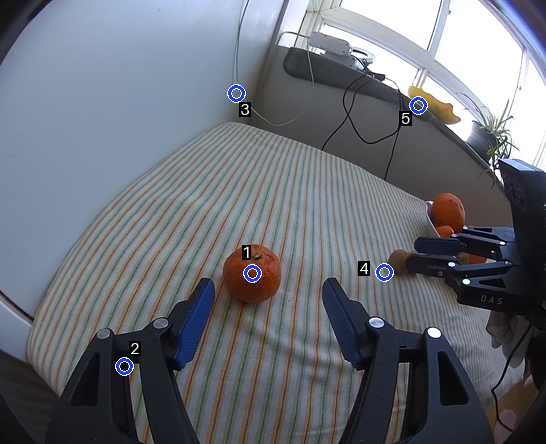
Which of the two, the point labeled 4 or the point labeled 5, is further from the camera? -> The point labeled 5.
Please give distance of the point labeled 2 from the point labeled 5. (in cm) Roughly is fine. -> Around 67 cm.
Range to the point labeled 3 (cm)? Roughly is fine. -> Around 35 cm.
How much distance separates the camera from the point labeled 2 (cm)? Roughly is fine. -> Around 5 cm.
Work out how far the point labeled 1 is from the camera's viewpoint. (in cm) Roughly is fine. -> Around 12 cm.
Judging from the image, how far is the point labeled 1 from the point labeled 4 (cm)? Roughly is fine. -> Around 14 cm.
